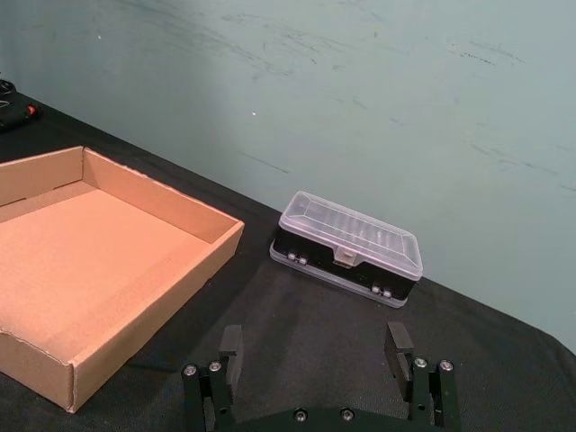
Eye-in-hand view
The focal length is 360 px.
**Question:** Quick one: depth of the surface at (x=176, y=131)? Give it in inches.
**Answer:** 31.4 inches.

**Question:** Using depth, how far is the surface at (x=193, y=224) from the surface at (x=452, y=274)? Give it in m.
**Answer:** 0.550 meters.

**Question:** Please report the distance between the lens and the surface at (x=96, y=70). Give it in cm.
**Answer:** 81.0 centimeters.

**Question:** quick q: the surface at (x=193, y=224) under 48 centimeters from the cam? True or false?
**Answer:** True.

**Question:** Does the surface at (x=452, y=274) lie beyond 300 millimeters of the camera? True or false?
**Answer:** True.

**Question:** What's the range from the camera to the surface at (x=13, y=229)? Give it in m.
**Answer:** 0.296 meters.

